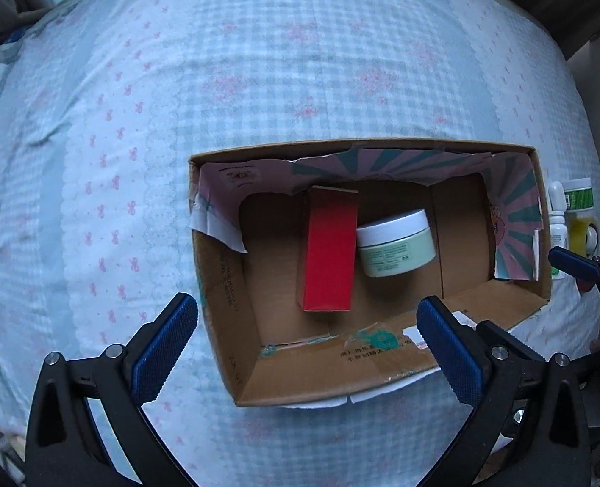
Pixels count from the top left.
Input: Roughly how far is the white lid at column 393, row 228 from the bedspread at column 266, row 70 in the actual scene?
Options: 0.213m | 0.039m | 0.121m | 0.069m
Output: 0.213m
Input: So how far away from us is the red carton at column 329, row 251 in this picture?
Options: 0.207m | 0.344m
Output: 0.207m
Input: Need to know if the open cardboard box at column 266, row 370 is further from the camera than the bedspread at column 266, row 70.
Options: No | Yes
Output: No
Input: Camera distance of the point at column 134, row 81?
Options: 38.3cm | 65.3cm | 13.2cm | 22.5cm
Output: 22.5cm
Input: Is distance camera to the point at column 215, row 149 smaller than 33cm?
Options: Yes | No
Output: Yes
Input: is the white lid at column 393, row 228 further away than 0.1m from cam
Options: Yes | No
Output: Yes
